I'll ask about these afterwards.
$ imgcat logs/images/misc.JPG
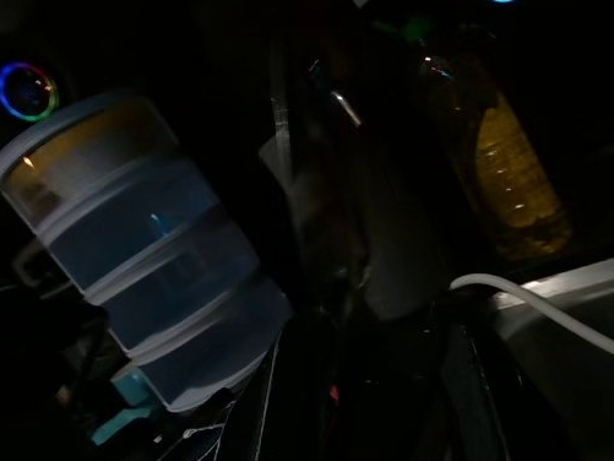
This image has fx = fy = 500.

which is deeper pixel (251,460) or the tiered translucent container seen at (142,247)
the tiered translucent container seen at (142,247)

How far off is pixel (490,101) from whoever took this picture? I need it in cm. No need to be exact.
43 cm

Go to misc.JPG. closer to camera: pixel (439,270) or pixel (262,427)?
pixel (262,427)

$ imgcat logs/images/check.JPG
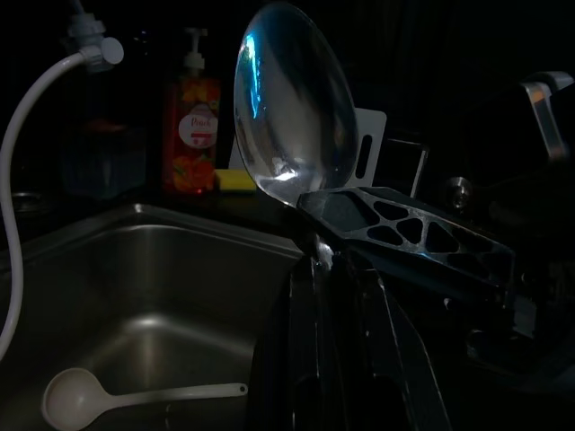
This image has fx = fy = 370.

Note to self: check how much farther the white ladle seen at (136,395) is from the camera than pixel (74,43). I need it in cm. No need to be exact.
8 cm

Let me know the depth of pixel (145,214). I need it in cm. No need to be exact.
55 cm

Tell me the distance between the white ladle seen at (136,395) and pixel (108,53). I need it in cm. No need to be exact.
40 cm

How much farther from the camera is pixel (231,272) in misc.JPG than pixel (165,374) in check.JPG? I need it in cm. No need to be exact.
15 cm

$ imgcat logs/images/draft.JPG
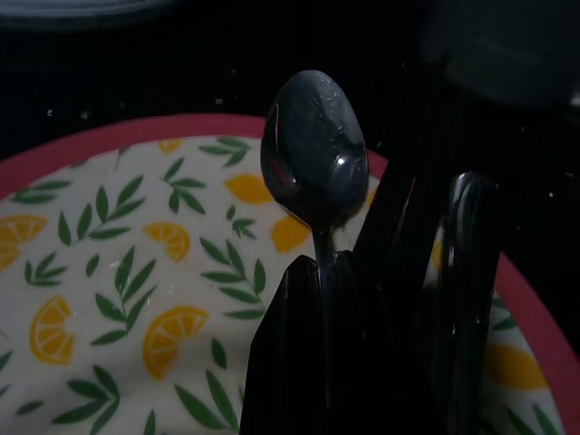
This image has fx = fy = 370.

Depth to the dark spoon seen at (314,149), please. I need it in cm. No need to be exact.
13 cm

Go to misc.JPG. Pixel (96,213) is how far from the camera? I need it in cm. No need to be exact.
59 cm

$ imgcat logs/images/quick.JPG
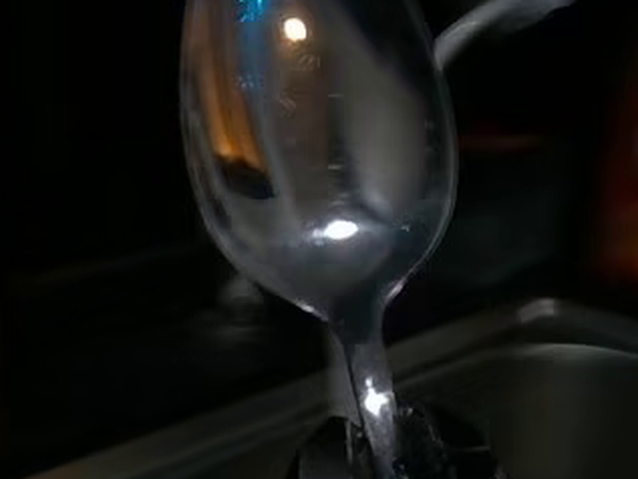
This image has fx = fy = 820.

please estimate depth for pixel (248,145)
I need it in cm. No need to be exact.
14 cm

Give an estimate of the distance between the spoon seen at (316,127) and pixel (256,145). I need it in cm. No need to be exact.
1 cm

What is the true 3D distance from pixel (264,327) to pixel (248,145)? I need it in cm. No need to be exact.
37 cm

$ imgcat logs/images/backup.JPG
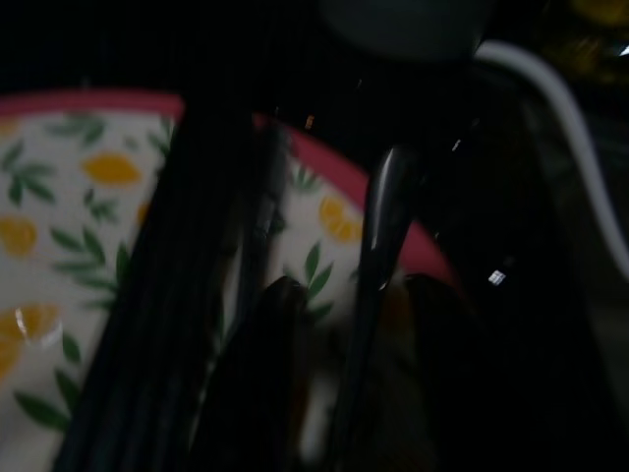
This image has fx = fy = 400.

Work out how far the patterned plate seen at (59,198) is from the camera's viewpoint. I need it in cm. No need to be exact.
13 cm

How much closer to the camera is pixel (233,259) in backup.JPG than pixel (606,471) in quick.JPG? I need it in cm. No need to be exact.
45 cm

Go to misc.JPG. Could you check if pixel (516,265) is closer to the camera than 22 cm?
no

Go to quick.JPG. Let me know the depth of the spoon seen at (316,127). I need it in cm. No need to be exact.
13 cm

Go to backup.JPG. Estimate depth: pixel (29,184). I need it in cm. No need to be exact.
13 cm

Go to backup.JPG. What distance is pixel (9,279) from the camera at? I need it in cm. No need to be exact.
11 cm

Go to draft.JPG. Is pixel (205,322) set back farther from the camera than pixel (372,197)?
no

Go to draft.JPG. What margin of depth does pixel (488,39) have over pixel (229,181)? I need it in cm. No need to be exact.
5 cm

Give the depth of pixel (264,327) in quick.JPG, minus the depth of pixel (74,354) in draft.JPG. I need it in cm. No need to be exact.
39 cm

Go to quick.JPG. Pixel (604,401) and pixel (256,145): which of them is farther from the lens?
pixel (604,401)

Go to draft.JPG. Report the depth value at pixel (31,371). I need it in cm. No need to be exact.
10 cm

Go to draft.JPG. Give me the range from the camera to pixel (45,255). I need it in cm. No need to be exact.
12 cm

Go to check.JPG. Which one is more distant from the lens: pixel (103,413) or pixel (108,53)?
pixel (103,413)

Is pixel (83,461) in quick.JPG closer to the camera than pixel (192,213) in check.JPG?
yes

